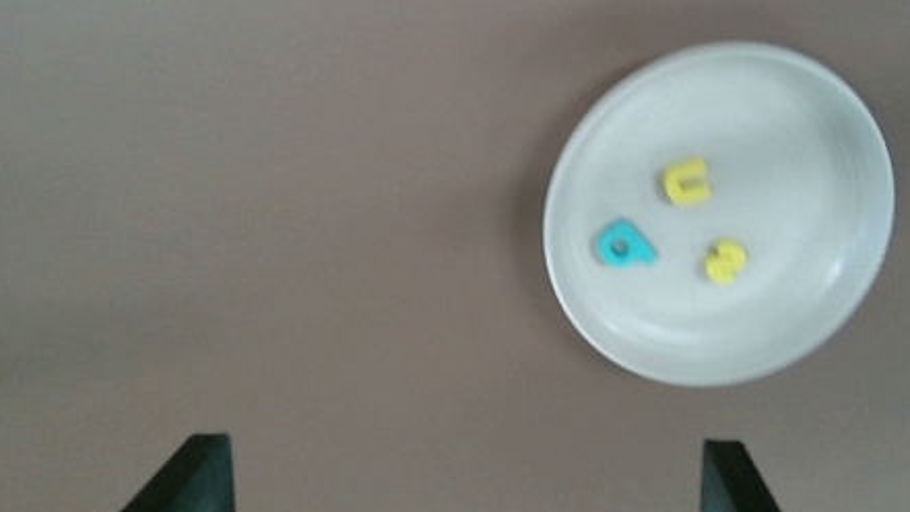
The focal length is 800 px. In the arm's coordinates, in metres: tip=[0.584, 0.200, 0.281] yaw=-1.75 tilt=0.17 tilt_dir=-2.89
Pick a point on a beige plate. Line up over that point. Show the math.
Beige plate: at (832, 290)
Going straight down, the gripper lands at: (464, 137)
Gap right in the image ≈ 0.214 m
Gap up in the image ≈ -0.096 m
Image right, in the arm's axes = (cos(yaw), sin(yaw)) = (cos(-1.75), sin(-1.75)) = (-0.178, -0.984)
Image up, in the arm's axes = (-sin(yaw), cos(yaw)) = (0.984, -0.178)
Move = gap right × image right + gap up × image up = 0.214 × (-0.178, -0.984) + (-0.096) × (0.984, -0.178) = (-0.133, -0.193) m
Goal = tip + move = (0.584, 0.200) + (-0.133, -0.193) = (0.451, 0.007) m
Distance to move = √((-0.133)² + (-0.193)²) = 0.234 m
Already lined up (within 0.02 m)? 0.234 ≥ 0.02, so no
